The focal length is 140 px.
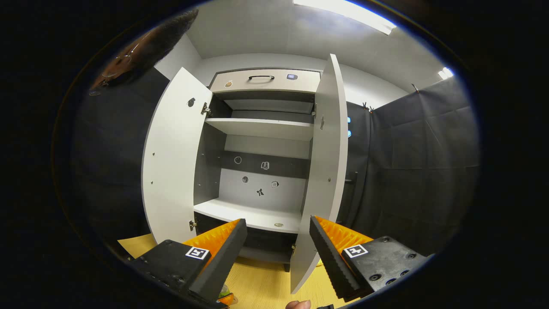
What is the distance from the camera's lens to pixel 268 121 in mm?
505

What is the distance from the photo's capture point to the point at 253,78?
1.646 feet

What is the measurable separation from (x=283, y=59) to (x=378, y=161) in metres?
2.154

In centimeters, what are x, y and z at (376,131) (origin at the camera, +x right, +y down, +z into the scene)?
(88.6, -26.3, 95.6)

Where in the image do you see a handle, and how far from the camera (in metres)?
(262, 76), 0.494 metres

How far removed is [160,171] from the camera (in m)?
0.293

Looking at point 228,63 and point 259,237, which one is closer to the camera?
point 259,237

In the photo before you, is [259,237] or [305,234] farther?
[259,237]

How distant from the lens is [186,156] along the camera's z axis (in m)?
0.423

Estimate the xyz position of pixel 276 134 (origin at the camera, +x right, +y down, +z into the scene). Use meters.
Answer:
(0.006, -0.132, 0.690)

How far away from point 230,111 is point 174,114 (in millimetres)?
471

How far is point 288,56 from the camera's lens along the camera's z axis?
171.1 centimetres

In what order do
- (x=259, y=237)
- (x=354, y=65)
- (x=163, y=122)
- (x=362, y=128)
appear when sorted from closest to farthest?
(x=163, y=122) < (x=259, y=237) < (x=362, y=128) < (x=354, y=65)

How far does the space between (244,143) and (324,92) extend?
1.848 ft

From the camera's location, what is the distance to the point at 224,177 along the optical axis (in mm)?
776

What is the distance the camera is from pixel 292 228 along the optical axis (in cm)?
46.8

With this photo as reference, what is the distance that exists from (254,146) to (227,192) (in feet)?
1.149

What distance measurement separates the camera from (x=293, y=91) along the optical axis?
490mm
